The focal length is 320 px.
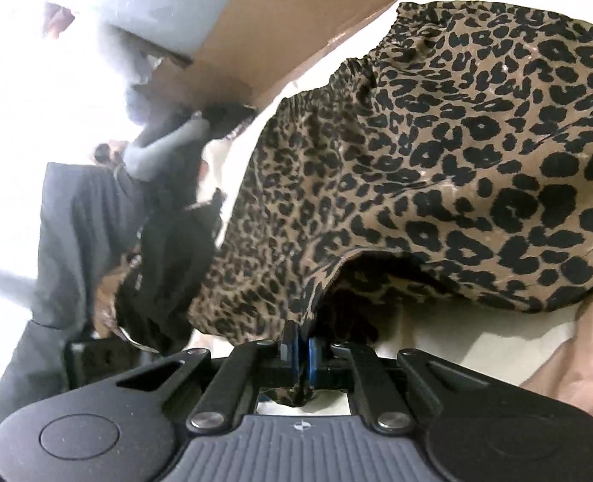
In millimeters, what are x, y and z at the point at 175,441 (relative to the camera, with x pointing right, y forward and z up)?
(-23, 46, -37)

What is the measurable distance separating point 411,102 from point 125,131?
963 millimetres

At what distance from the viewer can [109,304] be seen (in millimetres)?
636

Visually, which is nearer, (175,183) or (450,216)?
(450,216)

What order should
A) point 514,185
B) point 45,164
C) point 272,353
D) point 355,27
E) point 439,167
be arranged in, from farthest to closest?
point 45,164 → point 355,27 → point 439,167 → point 514,185 → point 272,353

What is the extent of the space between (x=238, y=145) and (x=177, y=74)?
34.4cm

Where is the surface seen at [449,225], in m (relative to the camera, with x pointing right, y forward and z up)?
(0.094, 0.178, 0.010)

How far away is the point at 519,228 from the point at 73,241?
3.173ft

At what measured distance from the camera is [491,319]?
0.157 meters

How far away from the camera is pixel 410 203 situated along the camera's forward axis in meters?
0.192

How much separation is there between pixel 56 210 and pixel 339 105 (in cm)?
87.6

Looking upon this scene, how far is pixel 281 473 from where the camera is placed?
0.042 metres

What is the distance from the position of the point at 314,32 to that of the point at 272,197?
41.6 cm

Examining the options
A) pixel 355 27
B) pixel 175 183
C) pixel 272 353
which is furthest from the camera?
pixel 175 183

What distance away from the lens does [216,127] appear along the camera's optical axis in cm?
80.3

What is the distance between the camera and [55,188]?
76.0 cm

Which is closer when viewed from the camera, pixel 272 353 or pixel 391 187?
pixel 272 353

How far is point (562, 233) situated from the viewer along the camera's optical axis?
0.418 ft

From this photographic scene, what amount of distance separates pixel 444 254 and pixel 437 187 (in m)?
0.042

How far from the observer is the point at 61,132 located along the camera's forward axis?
814mm

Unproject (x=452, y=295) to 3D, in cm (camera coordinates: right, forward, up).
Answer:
(9.6, 17.6, -3.3)

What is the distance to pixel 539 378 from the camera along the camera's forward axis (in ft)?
0.386

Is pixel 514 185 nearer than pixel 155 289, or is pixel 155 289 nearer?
pixel 514 185
